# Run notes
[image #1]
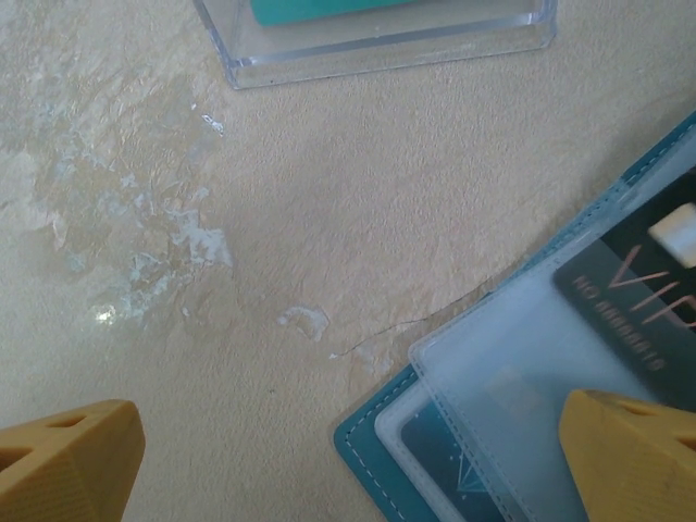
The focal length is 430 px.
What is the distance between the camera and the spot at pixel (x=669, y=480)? Approximately 6.2 centimetres
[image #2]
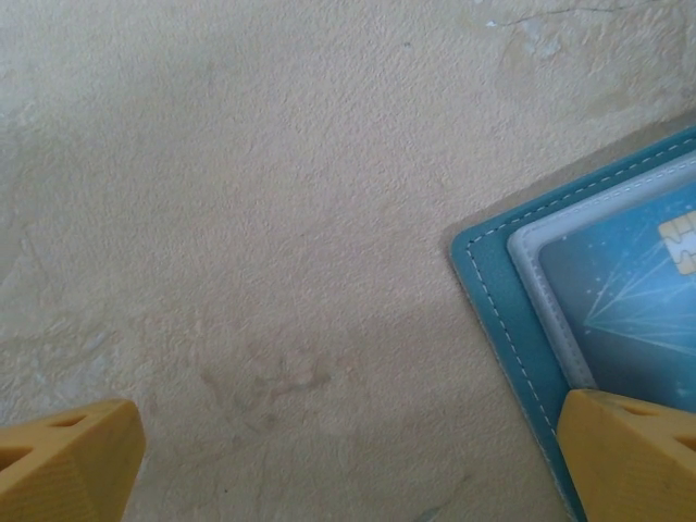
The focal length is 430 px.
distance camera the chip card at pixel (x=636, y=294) Approximately 9.0 centimetres
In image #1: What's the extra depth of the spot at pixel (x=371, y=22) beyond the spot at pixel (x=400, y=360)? Approximately 2.5 centimetres
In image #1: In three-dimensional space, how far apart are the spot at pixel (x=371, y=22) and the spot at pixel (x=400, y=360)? Approximately 11.0 centimetres
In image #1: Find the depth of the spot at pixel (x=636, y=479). Approximately 6.9 centimetres
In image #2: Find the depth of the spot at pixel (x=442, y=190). Approximately 10.1 centimetres
